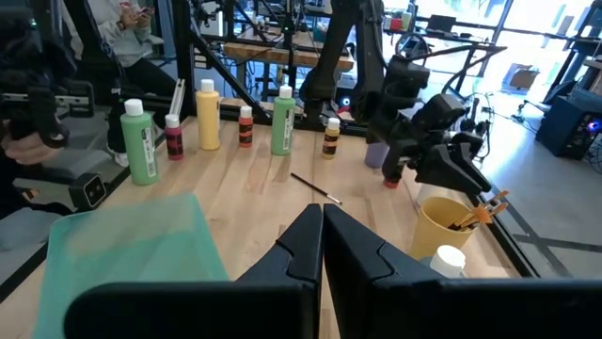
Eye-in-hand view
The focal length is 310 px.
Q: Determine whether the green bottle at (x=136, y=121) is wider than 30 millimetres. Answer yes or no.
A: yes
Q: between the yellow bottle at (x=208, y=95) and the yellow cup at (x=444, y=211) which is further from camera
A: yellow bottle
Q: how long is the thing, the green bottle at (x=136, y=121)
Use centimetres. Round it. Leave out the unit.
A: 16
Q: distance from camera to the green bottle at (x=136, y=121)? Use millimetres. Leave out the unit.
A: 532
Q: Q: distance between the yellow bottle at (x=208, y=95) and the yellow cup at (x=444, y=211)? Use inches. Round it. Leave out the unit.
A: 20
